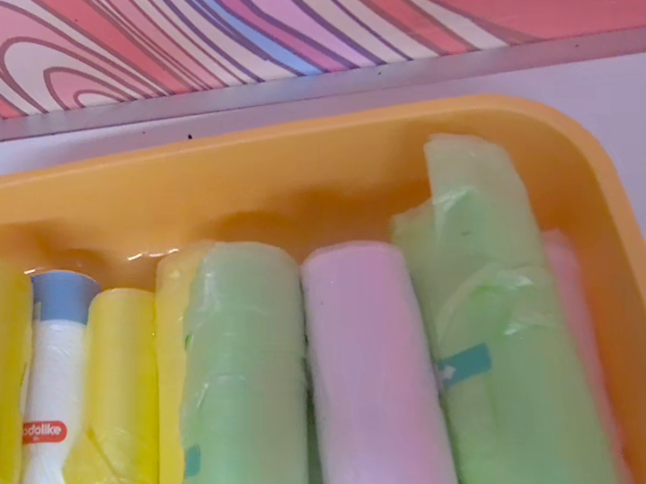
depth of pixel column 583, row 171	28.3 cm.
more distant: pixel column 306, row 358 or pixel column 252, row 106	Pixel column 252, row 106.
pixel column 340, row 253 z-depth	24.3 cm.
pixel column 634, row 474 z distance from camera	25.7 cm.
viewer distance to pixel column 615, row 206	26.8 cm.
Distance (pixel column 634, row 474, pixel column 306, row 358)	13.3 cm.
